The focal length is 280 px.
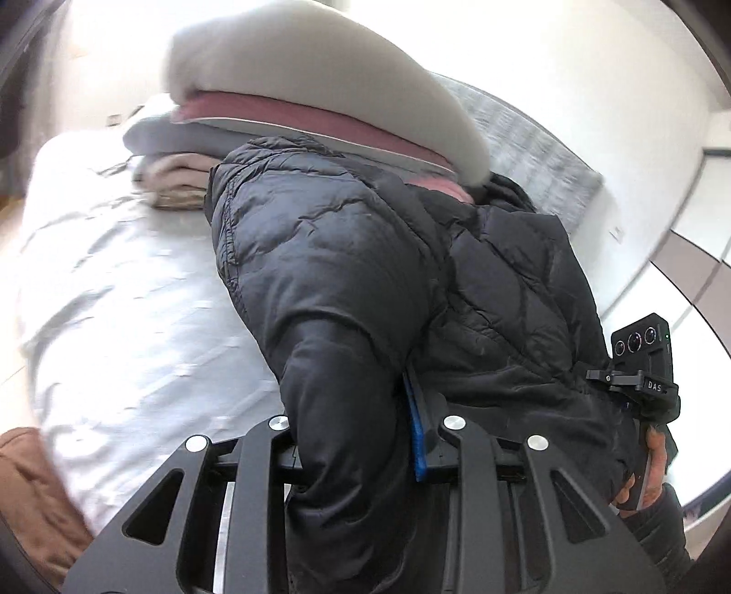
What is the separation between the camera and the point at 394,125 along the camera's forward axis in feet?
1.780

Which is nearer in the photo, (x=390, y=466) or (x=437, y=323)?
(x=390, y=466)

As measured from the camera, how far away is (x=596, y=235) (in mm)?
1391

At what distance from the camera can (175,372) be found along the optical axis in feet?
0.834

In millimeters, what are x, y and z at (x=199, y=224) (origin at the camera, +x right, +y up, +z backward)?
(-295, 135, -435)

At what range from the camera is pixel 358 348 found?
9.2cm

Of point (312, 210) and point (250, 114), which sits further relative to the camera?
point (250, 114)

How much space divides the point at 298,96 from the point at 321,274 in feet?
1.651

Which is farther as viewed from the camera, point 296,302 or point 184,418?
point 184,418

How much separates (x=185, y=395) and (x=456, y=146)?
2.535ft

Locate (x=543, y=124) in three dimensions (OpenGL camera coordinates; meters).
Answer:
(1.156, 1.115, -1.274)

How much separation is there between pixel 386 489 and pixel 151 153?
0.677m

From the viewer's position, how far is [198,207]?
18.13 inches

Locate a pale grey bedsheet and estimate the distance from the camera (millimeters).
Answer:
(128, 293), 285 millimeters

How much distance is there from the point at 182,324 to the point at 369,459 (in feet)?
1.043

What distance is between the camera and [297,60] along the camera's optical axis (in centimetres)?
34.2

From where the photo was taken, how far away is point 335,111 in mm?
487

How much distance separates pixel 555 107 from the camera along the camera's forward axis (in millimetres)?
1163
